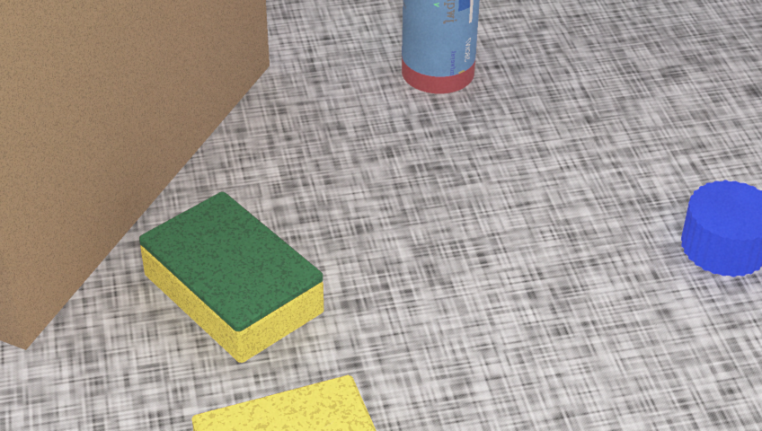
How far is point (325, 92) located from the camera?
95.6 centimetres

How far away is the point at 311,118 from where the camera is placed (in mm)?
933

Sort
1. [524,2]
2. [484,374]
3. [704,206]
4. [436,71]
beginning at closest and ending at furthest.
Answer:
[484,374]
[704,206]
[436,71]
[524,2]

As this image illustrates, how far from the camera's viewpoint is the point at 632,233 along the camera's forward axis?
85.2 centimetres

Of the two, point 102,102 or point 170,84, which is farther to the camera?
point 170,84

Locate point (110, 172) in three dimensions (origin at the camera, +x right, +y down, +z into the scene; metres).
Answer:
(-0.161, -0.025, 0.808)

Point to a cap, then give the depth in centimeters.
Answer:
(724, 228), 81.1 centimeters

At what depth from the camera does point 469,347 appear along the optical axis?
2.561ft

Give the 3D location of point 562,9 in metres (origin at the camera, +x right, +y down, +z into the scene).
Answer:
(0.139, -0.157, 1.034)

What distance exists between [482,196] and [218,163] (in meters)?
0.175

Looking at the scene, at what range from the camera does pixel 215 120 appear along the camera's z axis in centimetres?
92.0

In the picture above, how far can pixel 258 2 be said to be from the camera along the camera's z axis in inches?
36.59

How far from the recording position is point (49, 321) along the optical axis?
2.597 feet

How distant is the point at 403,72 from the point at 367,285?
0.687 feet

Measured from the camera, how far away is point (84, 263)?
809mm

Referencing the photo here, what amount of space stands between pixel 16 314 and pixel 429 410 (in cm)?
23.6

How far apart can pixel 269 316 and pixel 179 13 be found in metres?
0.202

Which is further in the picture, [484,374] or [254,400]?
[484,374]
